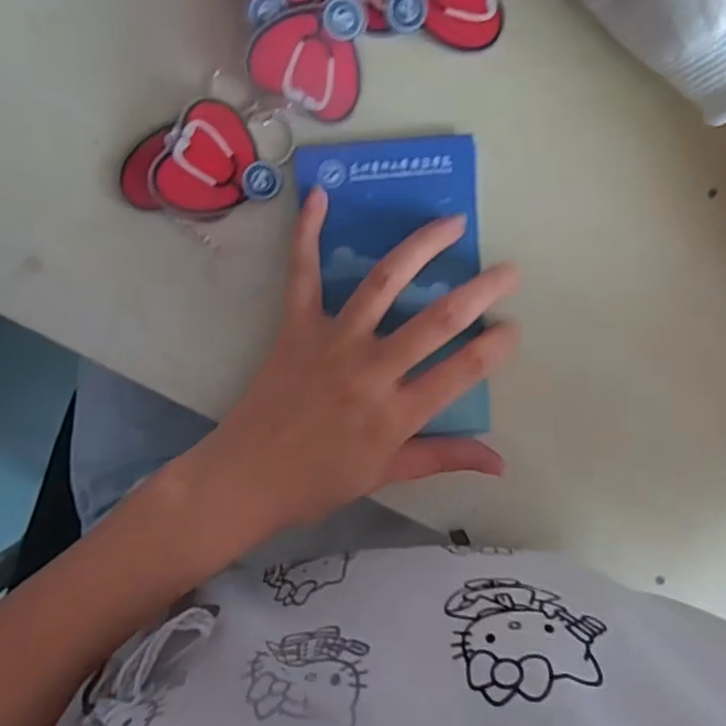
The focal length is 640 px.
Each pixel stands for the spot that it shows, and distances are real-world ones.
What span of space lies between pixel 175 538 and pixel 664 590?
9.22 inches

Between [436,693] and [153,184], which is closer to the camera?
[436,693]

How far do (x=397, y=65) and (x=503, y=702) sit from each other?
0.250 m

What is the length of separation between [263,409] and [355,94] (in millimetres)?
146

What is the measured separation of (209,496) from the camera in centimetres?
27.4

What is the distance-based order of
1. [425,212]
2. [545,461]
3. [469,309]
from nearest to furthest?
[469,309]
[425,212]
[545,461]

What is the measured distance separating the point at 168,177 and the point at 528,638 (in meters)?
0.231

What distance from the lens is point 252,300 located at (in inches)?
11.67

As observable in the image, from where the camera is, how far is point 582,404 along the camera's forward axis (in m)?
0.318

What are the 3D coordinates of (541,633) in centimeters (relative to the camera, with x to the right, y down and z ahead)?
(6.0, 9.1, 22.6)

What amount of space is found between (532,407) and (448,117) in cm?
14.5

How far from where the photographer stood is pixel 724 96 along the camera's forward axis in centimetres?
25.2

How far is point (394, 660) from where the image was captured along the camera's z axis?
23.4 cm

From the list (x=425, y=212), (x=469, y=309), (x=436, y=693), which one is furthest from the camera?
(x=425, y=212)

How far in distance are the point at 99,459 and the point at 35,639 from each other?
0.235m

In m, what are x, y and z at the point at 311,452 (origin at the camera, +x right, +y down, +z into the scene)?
(-0.022, 0.037, 0.269)

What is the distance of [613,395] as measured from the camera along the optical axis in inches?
12.45

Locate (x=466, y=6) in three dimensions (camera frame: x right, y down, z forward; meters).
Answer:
(0.046, -0.158, 0.275)

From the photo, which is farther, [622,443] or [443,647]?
[622,443]

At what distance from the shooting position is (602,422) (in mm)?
318

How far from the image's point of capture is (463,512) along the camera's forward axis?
0.317 metres

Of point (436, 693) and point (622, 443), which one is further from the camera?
point (622, 443)

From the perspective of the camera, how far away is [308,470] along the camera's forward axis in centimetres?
27.2
